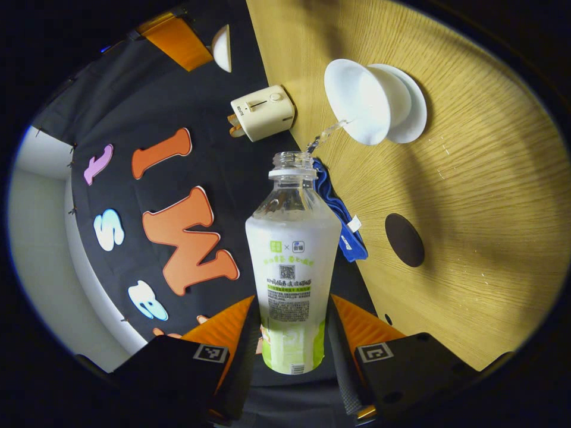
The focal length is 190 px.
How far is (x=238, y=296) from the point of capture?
563mm

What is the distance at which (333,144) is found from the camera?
344 millimetres

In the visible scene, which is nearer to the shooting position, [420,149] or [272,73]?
[420,149]

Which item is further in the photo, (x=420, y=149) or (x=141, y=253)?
(x=141, y=253)

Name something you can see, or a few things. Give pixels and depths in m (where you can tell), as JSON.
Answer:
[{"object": "dark round coaster", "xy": [404, 240], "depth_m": 0.236}, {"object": "wooden table", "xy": [482, 196]}, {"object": "clear water bottle", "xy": [291, 261]}, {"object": "white teacup", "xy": [360, 101]}]

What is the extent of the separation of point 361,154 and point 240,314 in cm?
26.5

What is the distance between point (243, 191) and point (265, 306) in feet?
1.83

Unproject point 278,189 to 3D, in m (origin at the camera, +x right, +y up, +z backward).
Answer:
(-0.004, 0.016, -0.106)

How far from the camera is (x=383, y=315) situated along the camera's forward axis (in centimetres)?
48.1

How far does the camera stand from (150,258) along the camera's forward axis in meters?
0.59

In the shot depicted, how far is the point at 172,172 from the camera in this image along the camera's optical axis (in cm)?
61.2

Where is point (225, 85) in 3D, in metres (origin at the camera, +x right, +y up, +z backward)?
(-0.248, 0.598, -0.579)

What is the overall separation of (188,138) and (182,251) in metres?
0.49

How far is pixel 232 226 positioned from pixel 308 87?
495 millimetres

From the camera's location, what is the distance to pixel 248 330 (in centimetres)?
8.5

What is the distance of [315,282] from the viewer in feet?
0.31

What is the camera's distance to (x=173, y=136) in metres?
0.63

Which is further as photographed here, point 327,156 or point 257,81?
point 257,81
